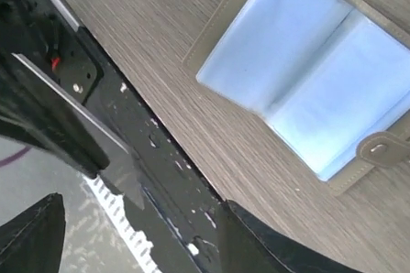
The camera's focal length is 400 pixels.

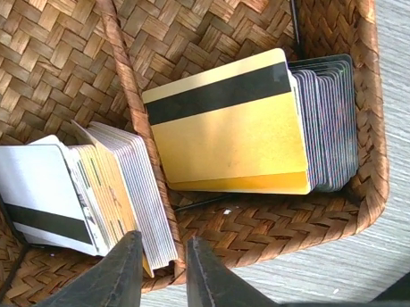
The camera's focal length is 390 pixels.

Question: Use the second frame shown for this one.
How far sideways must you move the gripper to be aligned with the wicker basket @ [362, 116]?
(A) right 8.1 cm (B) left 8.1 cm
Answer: (A)

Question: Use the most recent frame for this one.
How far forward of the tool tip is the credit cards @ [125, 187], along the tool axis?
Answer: 1.8 cm

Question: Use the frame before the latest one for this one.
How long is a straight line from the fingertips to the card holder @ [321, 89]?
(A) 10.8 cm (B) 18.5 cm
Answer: (B)

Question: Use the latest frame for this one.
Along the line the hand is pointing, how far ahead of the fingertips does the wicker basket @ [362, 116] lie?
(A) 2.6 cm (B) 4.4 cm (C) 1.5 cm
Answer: (B)

